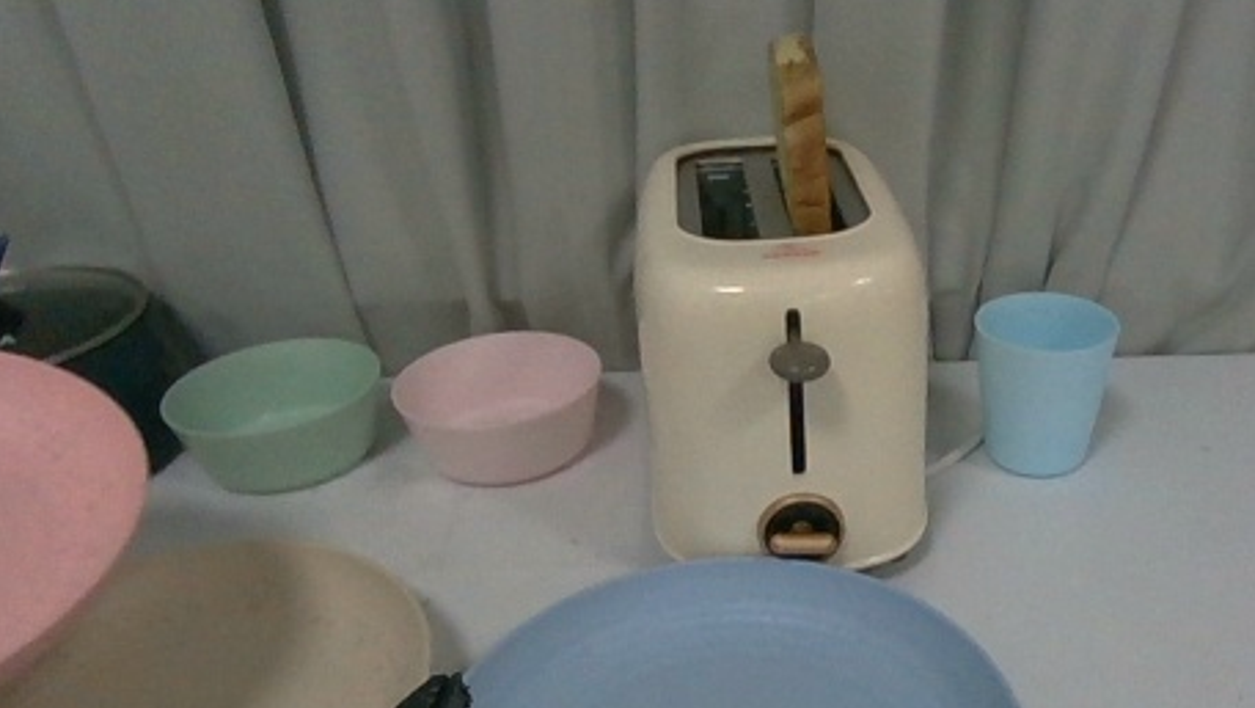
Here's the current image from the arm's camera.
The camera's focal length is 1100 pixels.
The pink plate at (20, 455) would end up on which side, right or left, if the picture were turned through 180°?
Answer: Right
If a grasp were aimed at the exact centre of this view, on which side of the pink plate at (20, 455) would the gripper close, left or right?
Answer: Right
